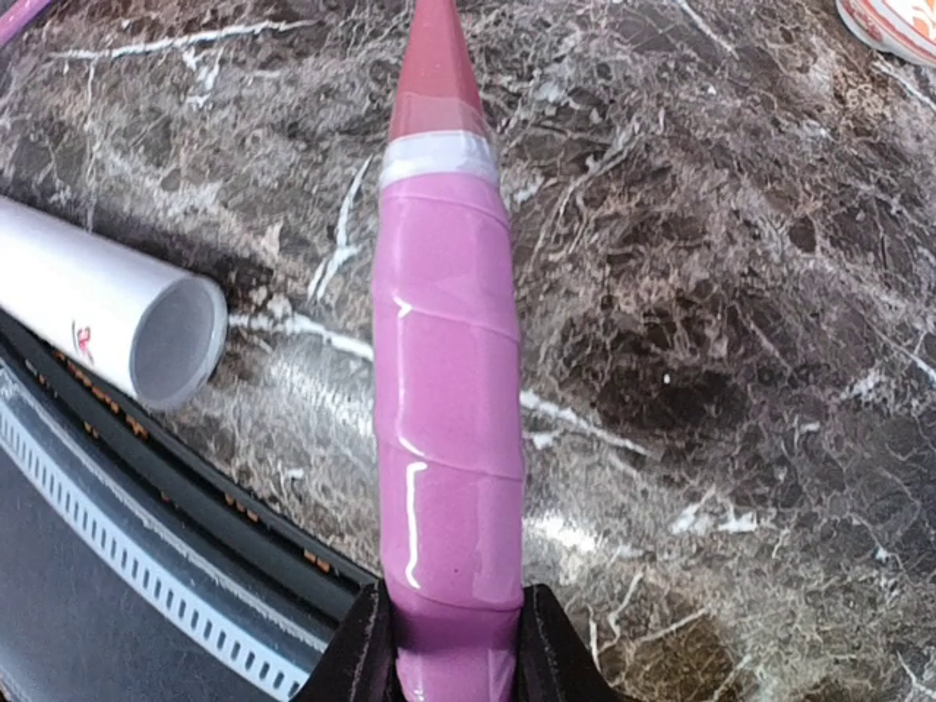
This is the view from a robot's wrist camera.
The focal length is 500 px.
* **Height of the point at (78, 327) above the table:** 2.6 inches
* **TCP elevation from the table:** 5.0 inches
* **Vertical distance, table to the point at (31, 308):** 2.5 inches
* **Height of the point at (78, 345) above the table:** 2.5 inches
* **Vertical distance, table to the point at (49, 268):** 2.4 inches
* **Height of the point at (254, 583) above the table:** 0.0 inches
